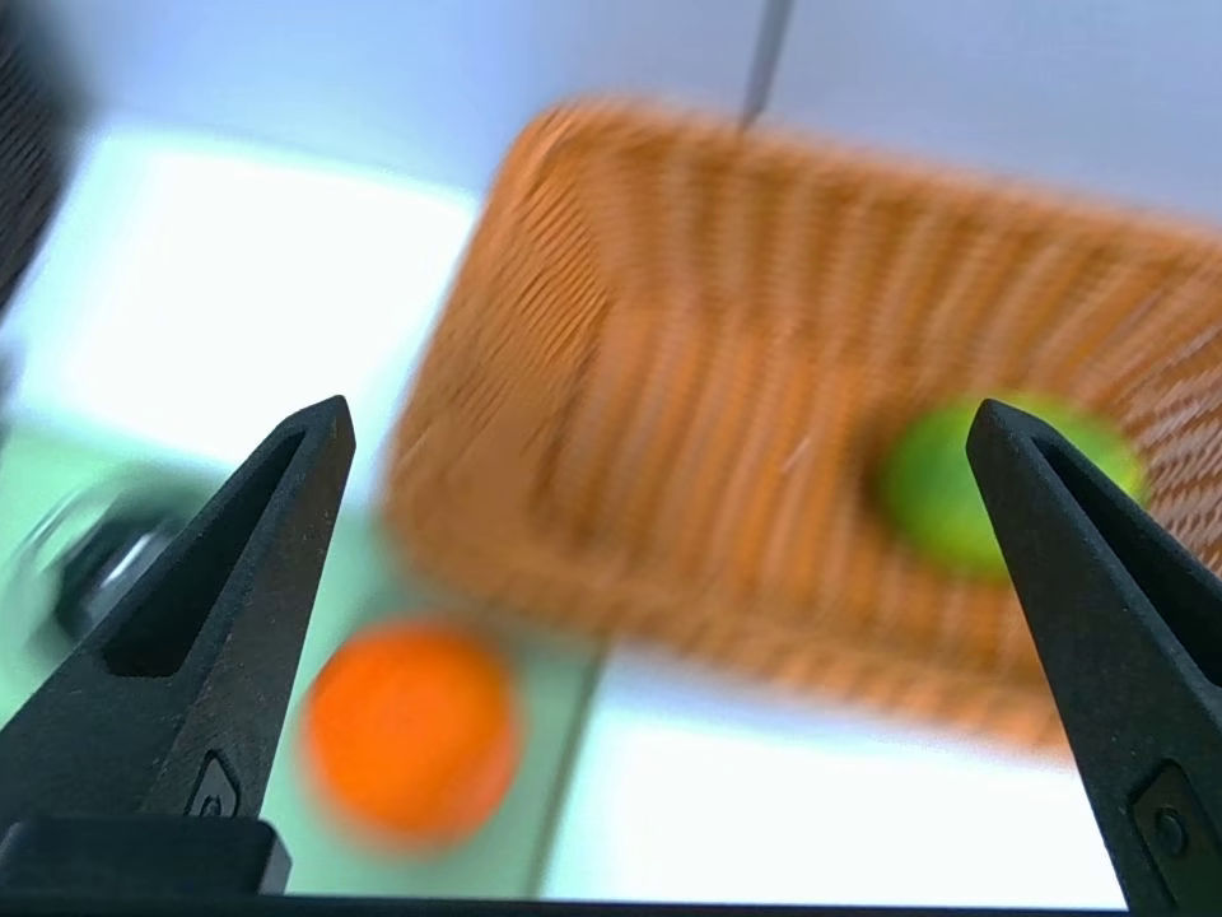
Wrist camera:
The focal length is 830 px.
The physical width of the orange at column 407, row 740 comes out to 0.072 m.
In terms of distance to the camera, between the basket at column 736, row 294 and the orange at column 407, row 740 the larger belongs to the basket.
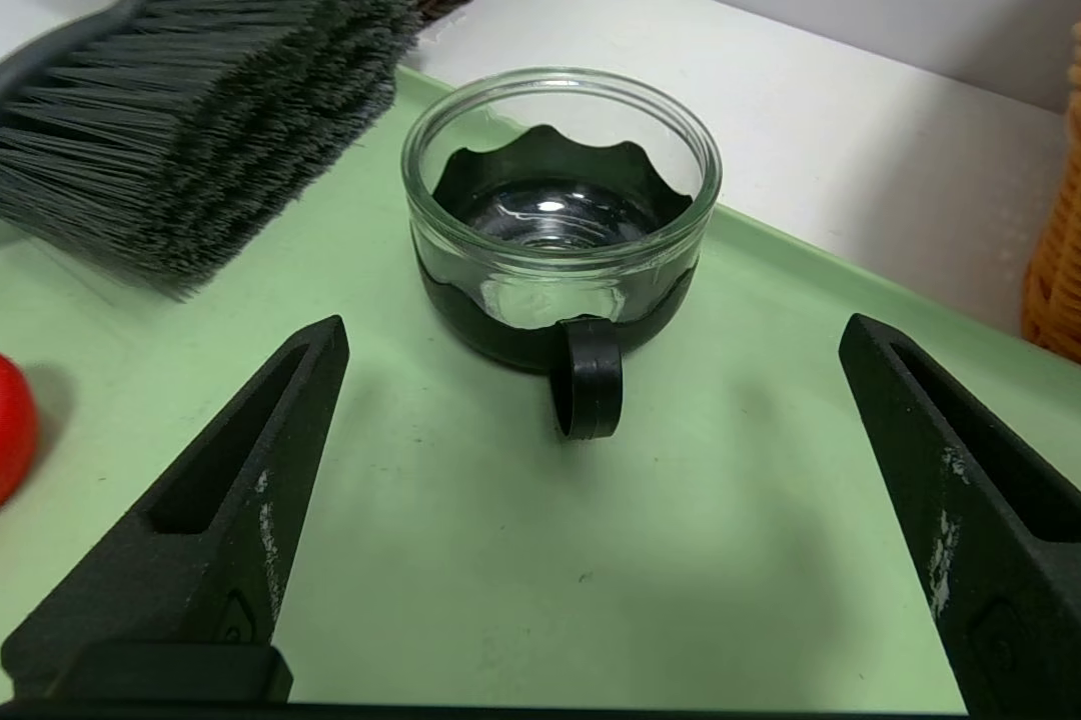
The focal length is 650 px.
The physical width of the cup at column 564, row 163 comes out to 0.082 m.
